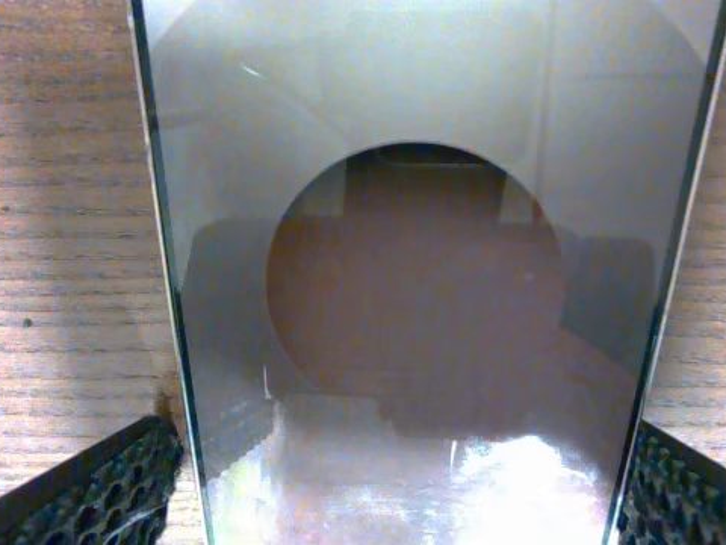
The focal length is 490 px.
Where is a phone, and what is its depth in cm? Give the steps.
Pixel: (427, 156)
Edge pixels: (165, 271), (675, 271)
Size in pixels = 675 - 165 = 510 px
Real size ≈ 8.8 cm
Depth = focal length * real size / size in pixels = 490 * 8.8 / 510 = 8.5 cm
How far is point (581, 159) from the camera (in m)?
0.077
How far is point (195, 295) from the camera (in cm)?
8.5
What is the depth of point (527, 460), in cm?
9.6
